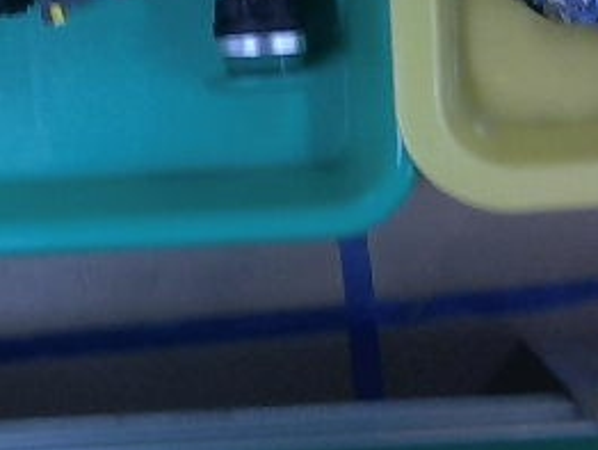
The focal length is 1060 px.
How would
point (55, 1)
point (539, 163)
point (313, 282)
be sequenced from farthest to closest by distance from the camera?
point (313, 282) > point (539, 163) > point (55, 1)

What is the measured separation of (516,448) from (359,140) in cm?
10.5

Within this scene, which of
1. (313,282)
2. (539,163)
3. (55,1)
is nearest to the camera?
(55,1)

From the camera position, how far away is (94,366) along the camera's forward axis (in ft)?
1.233

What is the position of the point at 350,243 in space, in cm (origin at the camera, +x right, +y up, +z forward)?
(1.7, -0.6, 37.1)

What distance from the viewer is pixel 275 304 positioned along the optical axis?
375mm

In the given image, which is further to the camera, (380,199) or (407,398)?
(407,398)

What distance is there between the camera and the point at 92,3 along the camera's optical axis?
343mm

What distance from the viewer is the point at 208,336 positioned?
0.376 m

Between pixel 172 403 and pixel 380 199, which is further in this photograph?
pixel 172 403

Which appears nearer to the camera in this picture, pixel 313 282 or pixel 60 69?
pixel 60 69

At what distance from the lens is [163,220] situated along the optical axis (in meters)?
0.339

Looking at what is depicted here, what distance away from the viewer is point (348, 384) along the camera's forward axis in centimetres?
38.3

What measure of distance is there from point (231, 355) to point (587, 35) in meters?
0.161

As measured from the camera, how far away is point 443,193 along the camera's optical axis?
1.208 feet

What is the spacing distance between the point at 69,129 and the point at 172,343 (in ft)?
0.275

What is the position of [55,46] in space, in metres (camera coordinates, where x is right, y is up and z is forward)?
(-0.081, 0.059, 0.345)

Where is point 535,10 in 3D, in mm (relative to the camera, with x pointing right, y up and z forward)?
(73, 66, 332)

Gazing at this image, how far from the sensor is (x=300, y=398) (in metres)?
0.383

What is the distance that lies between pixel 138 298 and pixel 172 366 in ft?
0.090

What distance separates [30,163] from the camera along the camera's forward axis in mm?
354

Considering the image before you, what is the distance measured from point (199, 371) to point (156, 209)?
2.66 inches

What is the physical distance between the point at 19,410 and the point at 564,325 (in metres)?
0.193
